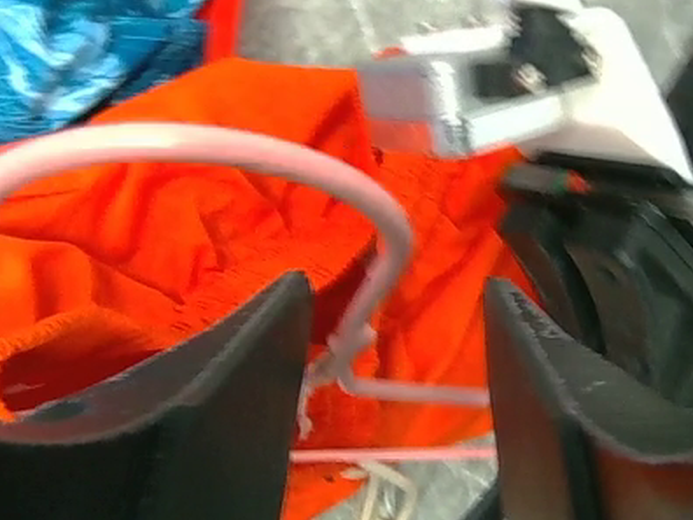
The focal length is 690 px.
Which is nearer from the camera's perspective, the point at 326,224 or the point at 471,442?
the point at 326,224

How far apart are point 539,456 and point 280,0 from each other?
1.391 ft

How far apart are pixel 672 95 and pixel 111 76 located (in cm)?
24.8

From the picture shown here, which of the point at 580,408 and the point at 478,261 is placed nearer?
the point at 580,408

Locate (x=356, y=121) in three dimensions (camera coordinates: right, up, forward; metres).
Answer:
(0.006, 0.078, 0.382)

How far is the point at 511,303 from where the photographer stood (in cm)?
12.2

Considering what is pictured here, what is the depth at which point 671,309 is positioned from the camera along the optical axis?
0.176 metres

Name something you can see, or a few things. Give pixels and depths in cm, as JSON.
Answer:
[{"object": "shorts", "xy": [130, 258], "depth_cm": 31.7}]

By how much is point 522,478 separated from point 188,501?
45mm

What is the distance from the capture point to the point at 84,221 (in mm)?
303

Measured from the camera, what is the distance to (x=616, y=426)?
0.229 ft

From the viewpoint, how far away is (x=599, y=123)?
0.159 metres

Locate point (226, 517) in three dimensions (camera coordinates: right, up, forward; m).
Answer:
(-0.016, -0.034, 0.096)

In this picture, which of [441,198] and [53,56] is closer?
[53,56]

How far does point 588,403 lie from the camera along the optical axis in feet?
0.260

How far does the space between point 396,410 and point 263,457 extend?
10.06 inches

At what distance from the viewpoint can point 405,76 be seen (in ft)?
0.520

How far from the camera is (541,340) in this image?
10.2 centimetres
